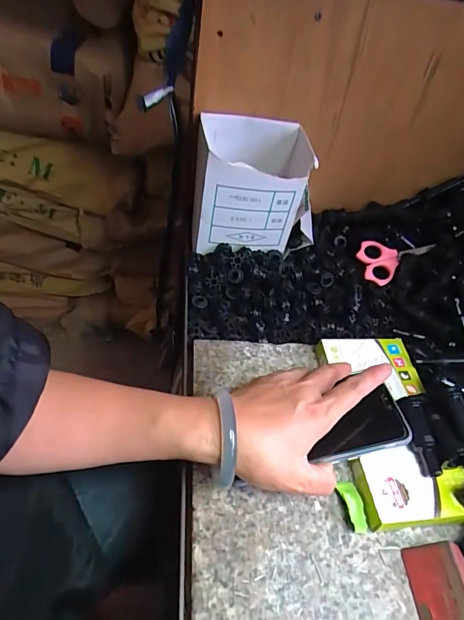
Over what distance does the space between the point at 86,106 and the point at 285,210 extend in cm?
60.4

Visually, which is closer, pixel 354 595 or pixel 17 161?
pixel 354 595

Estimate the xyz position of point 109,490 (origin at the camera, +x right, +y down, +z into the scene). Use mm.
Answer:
(-128, 190, 433)

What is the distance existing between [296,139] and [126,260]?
2.764 ft

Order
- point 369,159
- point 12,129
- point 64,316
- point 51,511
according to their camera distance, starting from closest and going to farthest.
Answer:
point 51,511
point 369,159
point 12,129
point 64,316

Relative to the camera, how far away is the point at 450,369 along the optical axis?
0.40m

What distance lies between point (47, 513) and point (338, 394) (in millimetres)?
312

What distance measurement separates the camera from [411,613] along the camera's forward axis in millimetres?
287

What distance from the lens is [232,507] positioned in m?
0.32

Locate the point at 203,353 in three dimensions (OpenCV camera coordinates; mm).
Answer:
(-28, 44, 416)

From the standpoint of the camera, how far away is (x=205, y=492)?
0.32 meters

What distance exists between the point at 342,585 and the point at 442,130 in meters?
0.52

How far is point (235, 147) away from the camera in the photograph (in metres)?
0.49

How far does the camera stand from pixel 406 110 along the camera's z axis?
1.628 ft

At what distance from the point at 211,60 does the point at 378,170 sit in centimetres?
26.7

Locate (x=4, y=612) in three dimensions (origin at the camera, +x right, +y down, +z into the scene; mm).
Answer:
(-204, 272, 370)

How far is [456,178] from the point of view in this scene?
0.56 m

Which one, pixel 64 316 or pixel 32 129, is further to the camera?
pixel 64 316

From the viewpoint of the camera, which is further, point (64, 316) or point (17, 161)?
point (64, 316)

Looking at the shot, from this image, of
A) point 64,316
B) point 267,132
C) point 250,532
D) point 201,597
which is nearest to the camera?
point 201,597

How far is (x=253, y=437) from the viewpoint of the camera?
0.28 meters

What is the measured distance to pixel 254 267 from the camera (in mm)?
490

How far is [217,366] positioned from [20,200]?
2.986 ft
